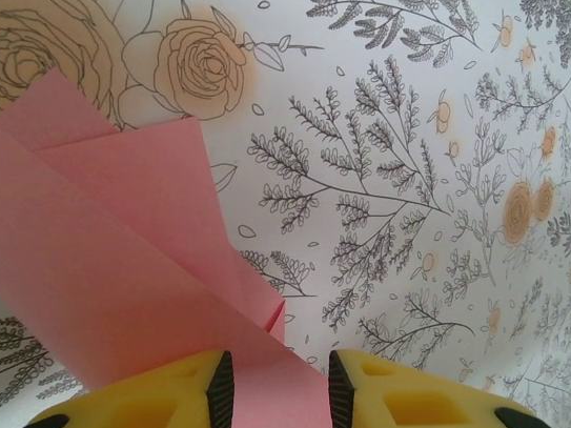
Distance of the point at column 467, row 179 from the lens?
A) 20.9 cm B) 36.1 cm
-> A) 20.9 cm
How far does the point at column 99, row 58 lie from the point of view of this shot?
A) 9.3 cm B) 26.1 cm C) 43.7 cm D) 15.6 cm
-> A) 9.3 cm
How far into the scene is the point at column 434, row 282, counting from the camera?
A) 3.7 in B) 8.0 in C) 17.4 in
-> B) 8.0 in
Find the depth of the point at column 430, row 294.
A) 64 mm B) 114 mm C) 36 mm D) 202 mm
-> D) 202 mm
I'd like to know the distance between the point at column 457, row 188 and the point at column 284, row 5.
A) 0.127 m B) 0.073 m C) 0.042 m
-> A) 0.127 m
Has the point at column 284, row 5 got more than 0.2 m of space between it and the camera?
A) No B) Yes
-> A) No
